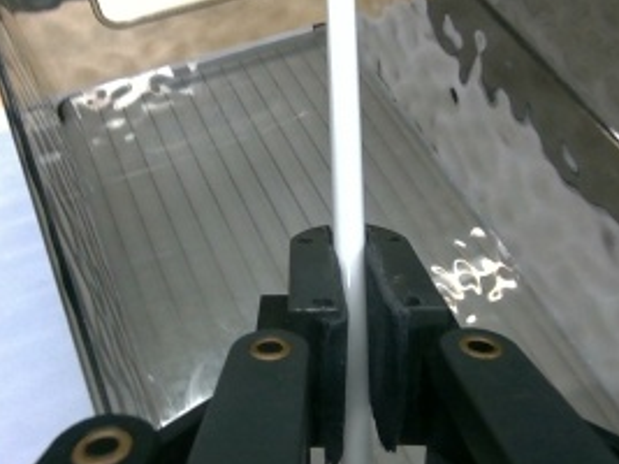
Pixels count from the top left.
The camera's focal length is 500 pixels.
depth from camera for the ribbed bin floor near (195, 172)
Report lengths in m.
0.216
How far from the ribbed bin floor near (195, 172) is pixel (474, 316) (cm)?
12.8
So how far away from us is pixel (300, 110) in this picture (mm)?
238
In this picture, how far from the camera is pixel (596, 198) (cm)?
15.8
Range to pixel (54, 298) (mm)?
187
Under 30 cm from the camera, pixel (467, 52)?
yes
